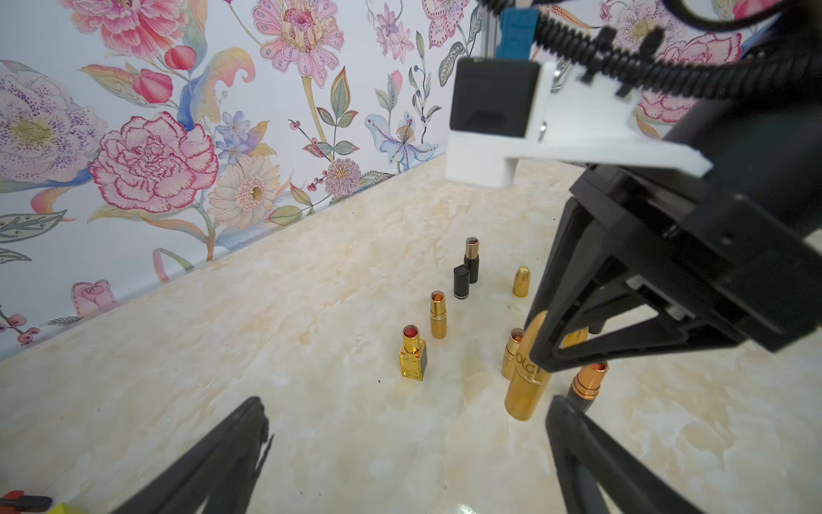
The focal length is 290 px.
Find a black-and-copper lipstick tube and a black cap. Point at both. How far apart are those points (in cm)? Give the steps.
Black-and-copper lipstick tube: pixel (472, 243), depth ≈ 38.8 cm
Black cap: pixel (460, 272), depth ≈ 37.3 cm
Offset across the image ≈ 4.0 cm
Depth offset = 38.8 - 37.3 = 1.5 cm
Straight-line distance = sqrt(offset across the image^2 + depth offset^2) = sqrt(4.0^2 + 1.5^2) = 4.3 cm
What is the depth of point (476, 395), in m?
0.29
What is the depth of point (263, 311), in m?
0.41
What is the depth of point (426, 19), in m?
0.63
